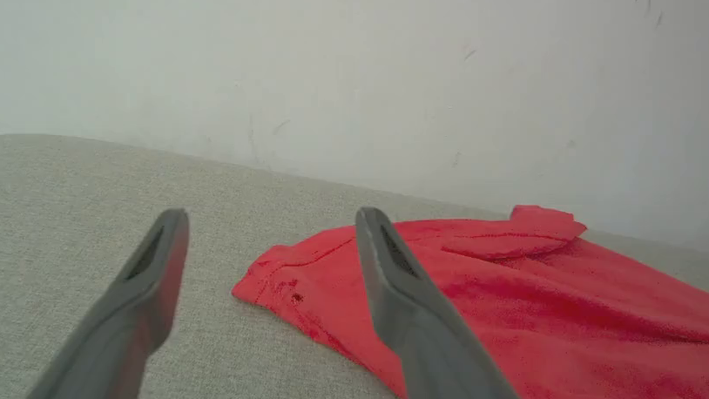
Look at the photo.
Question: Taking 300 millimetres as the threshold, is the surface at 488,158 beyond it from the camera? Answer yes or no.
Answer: Yes

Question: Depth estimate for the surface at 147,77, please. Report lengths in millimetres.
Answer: 506 millimetres

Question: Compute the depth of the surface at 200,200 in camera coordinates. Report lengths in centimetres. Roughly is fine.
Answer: 34 centimetres

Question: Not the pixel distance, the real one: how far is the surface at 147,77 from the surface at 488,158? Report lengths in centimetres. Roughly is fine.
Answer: 44 centimetres

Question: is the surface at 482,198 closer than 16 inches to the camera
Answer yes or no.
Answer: No

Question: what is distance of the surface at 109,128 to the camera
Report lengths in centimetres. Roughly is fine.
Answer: 54 centimetres

